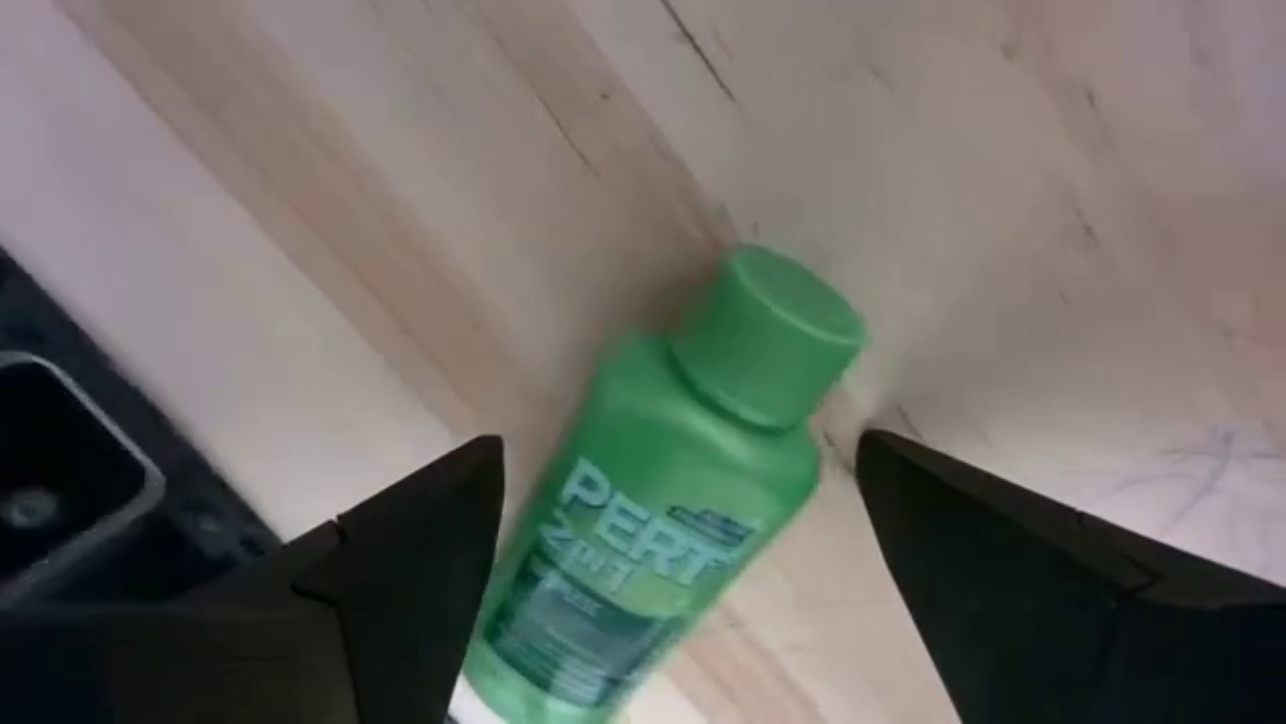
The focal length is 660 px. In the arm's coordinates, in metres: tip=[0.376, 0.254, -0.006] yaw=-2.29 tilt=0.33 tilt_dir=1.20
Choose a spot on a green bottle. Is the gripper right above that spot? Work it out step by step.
Green bottle: at (654, 533)
Spot straight below the gripper: (702, 467)
Gap right in the picture ≈ -0.002 m
Gap up in the picture ≈ 0.005 m (measured in the arm's xy plane; from this camera angle, the point appears below the landing spot)
Picture right, in the arm's axes = (cos(yaw), sin(yaw)) = (cos(-2.29), sin(-2.29)) = (-0.659, -0.752)
Picture up, in the arm's axes = (-sin(yaw), cos(yaw)) = (0.752, -0.659)
Move = gap right × picture right + gap up × picture up = -0.002 × (-0.659, -0.752) + 0.005 × (0.752, -0.659) = (0.005, -0.002) m
Target = tip + move = (0.376, 0.254) + (0.005, -0.002) = (0.381, 0.252) m
Distance to move = √(0.005² + (-0.002)²) = 0.005 m
Lined up (within 0.02 m)? 0.005 < 0.02, so yes
